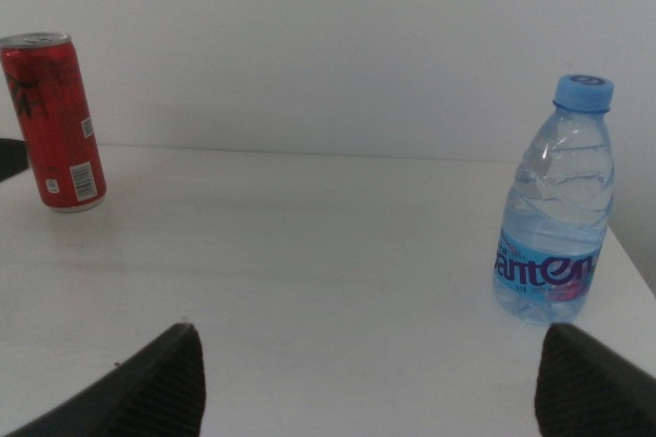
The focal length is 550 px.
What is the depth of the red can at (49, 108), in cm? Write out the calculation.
Real span ≈ 15.5 cm
Edge pixels: (33, 33), (73, 211)
Span in the image = √((73 - 33)² + (211 - 33)²) = 182 px
Distance = focal length · real span / span in the image = 550 · 15.5 / 182 = 46.8 cm
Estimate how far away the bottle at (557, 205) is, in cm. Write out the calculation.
Real span ≈ 16.5 cm
Edge pixels: (535, 321), (584, 75)
Span in the image = √((584 - 535)² + (321 - 75)²) = 251 px
Distance = focal length · real span / span in the image = 550 · 16.5 / 251 = 36.2 cm
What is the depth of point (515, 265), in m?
0.370
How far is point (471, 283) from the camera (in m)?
0.422
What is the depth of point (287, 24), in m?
0.575
